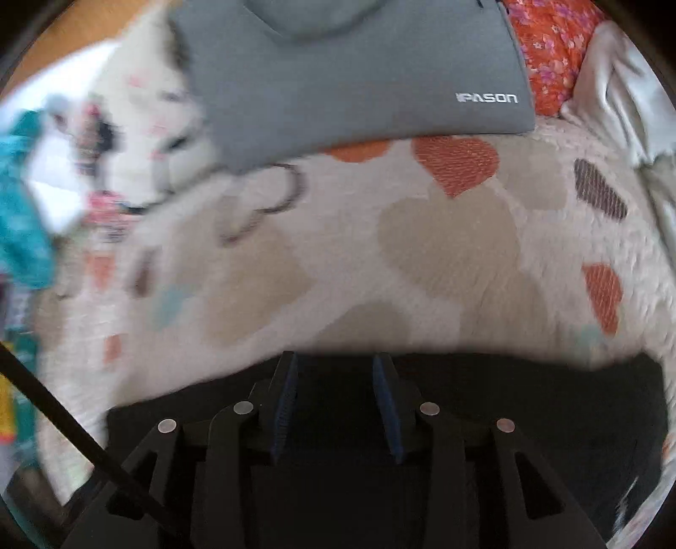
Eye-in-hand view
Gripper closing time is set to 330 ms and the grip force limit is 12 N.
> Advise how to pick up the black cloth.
Pinch a fold and lift gently.
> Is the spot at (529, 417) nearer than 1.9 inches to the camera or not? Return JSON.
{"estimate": false}
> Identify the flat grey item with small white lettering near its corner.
It looks like a grey fabric bag or sleeve with a white brand name printed on it.
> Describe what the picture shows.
A gripper with two dark fingers is over a black cloth on a heart-patterned bedspread, with a grey fabric item and other colourful fabrics around it.
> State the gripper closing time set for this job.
The gripper closing time is set to 330 ms.
